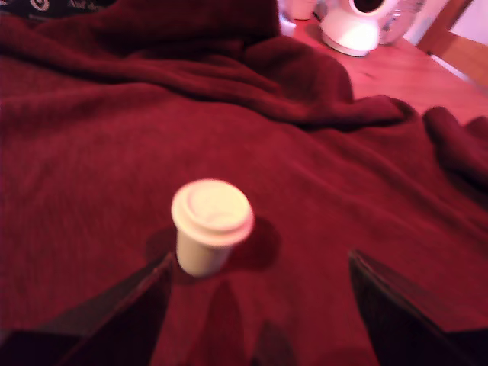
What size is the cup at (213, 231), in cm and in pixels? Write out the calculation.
Actual size: about 4.4 cm
Edge pixels: (208, 179), (218, 269)
Apparent size = sqrt((218 - 208)^2 + (269 - 179)^2) = 91 px
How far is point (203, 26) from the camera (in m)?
0.277
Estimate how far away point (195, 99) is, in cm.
27.4
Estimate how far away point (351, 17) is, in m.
0.441
